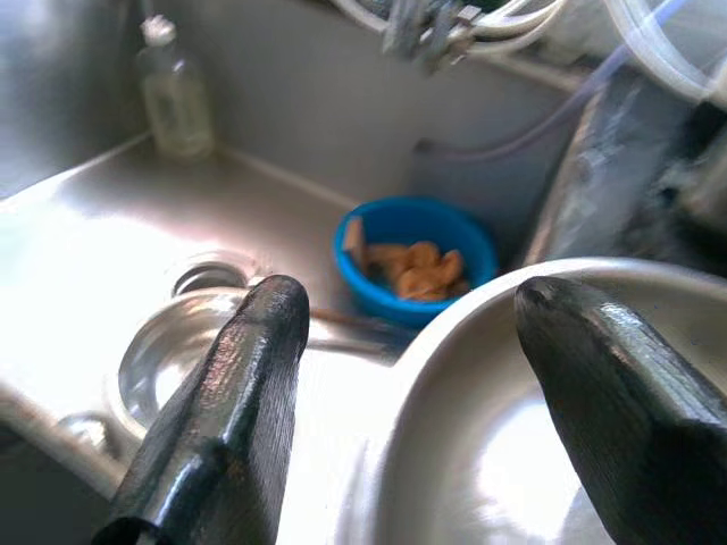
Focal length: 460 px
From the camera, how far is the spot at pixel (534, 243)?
About 0.221 m from the camera.

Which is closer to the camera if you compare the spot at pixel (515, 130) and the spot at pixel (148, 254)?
The spot at pixel (515, 130).

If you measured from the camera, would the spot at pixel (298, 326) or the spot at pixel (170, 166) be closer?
I'd say the spot at pixel (298, 326).

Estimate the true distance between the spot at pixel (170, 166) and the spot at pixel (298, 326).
approx 0.600 m

